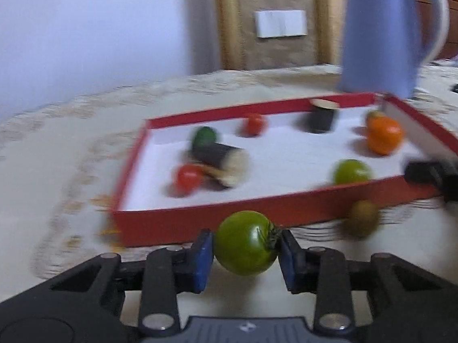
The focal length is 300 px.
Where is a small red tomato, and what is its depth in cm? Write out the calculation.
Position in the image: (189, 175)
Endpoints: (188, 164), (188, 194)
Apparent size = 194 - 164 = 30 px
Actual size ≈ 2.7 cm
Depth = focal length · actual size / apparent size = 300 · 2.7 / 30 = 27.0 cm
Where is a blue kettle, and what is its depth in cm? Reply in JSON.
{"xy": [384, 53], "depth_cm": 44.3}
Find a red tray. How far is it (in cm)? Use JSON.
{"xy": [299, 161], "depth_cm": 30.5}
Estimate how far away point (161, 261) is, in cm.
8.9
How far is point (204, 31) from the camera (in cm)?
95.6
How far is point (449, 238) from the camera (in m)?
0.19
